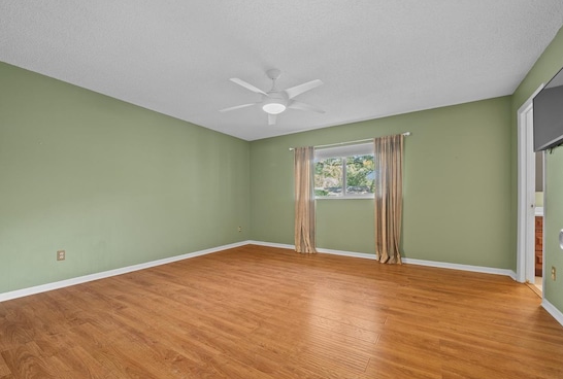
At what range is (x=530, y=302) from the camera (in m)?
2.44

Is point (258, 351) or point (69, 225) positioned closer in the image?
point (258, 351)

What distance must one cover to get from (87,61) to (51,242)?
205 centimetres

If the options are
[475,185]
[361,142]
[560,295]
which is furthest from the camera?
[361,142]

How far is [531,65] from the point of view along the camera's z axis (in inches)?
108

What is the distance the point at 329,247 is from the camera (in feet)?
15.7

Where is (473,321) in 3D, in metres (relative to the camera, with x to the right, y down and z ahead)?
(1.60, 1.11, 2.06)

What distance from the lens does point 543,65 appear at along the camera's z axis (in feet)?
8.13

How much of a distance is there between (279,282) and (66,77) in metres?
3.48

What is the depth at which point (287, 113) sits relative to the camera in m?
4.16

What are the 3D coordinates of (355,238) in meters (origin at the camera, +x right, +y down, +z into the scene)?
(1.32, 0.89, 4.50)

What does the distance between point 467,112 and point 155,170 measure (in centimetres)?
472

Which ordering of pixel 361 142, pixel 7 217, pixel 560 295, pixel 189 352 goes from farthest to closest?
pixel 361 142 > pixel 7 217 > pixel 560 295 > pixel 189 352

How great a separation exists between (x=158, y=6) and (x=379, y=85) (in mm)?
2479

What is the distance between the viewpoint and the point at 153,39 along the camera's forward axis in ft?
7.63

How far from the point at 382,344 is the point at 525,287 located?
7.68 ft

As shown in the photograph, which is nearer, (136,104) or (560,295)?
(560,295)

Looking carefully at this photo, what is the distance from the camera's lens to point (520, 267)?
302 cm

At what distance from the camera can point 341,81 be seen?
10.1ft

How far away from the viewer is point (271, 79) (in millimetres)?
2989

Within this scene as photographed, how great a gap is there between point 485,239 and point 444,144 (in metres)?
1.45

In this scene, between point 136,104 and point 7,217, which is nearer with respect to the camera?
point 7,217

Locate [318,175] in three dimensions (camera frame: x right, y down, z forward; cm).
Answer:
(73, -26, 509)
